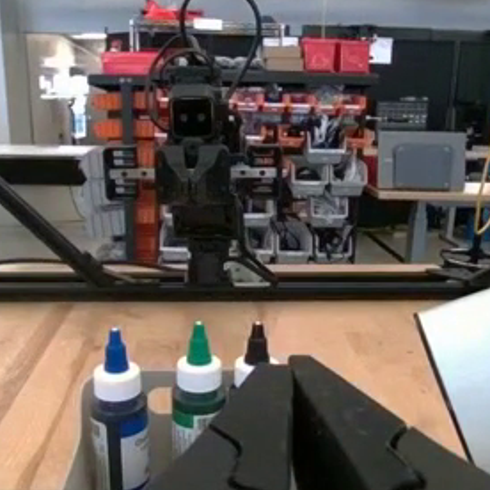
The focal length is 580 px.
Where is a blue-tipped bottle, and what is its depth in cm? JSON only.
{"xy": [119, 418], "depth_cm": 30.8}
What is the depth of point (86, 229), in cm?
294.3
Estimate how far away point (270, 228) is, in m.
2.323
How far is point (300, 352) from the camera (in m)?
0.610
